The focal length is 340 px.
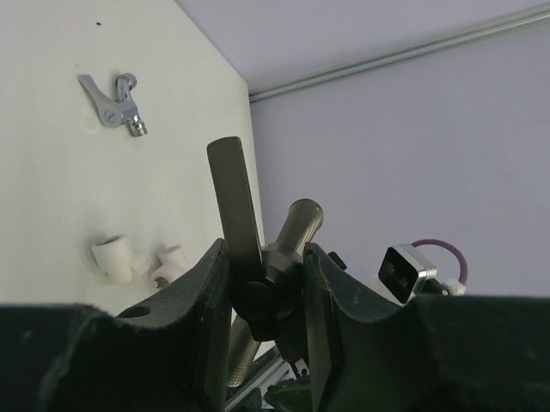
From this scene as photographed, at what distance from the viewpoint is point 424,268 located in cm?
28.6

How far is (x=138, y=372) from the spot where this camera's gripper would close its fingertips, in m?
0.10

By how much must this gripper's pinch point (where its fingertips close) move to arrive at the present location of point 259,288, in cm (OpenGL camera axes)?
(-0.3, -1.3, 2.1)

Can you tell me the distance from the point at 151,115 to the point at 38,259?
0.27 metres

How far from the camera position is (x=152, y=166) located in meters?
0.48

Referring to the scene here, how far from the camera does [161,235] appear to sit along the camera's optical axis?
1.574 ft

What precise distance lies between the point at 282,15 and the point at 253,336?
0.72 meters

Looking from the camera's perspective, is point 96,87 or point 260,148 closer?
point 96,87

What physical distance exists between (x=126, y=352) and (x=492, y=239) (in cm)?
88.5

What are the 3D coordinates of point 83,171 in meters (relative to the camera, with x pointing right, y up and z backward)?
(-0.212, 0.040, -0.370)

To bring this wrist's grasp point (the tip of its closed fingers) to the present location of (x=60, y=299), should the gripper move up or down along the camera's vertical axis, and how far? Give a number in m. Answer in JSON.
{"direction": "down", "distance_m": 0.069}

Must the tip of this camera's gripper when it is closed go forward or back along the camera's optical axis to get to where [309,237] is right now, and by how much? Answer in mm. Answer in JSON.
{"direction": "forward", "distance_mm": 26}

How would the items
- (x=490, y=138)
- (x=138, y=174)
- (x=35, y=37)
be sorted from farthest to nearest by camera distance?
1. (x=490, y=138)
2. (x=138, y=174)
3. (x=35, y=37)

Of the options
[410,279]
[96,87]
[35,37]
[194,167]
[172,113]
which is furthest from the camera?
[194,167]

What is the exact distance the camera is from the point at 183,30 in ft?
2.10

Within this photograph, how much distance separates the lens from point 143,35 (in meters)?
0.52

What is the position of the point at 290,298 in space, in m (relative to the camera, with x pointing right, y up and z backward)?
(0.006, -0.037, -0.137)

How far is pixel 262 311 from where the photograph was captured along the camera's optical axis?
13.1 centimetres

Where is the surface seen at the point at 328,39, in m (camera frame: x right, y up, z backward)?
(0.126, 0.399, -0.797)

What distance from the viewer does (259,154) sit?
0.97m

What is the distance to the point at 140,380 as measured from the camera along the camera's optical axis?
53 millimetres

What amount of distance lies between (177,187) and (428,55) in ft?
2.41

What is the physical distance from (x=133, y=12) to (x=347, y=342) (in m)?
0.59

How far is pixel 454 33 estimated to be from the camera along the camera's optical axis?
825mm

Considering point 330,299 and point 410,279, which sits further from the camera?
point 410,279

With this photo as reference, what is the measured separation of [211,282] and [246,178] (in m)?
0.04

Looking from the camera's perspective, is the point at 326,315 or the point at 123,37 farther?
the point at 123,37
